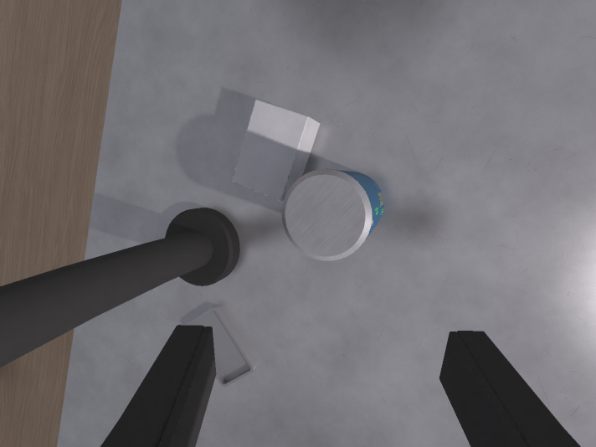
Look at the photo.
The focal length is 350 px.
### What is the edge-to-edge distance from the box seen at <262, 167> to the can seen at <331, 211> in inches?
1.0 in

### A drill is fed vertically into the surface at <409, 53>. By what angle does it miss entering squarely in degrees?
0°

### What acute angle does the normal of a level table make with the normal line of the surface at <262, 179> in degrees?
0°

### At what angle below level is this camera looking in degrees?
71°

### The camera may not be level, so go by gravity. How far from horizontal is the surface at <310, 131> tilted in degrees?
90°

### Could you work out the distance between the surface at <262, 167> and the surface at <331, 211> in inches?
4.7 in

